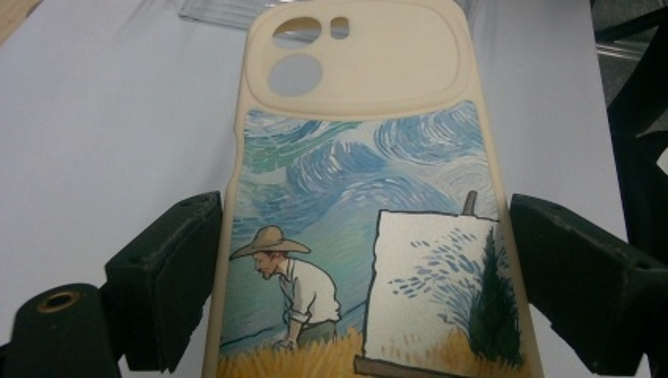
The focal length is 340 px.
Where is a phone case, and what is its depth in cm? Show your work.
Position in the image: (367, 222)
Edges: (227, 188), (501, 188)
Span in the image = 501 - 227 = 274 px
True span ~ 7.0 cm
Distance = focal length * true span / span in the image = 340 * 7.0 / 274 = 8.7 cm
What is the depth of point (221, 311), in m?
0.074
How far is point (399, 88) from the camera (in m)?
0.100
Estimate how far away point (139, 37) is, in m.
0.298
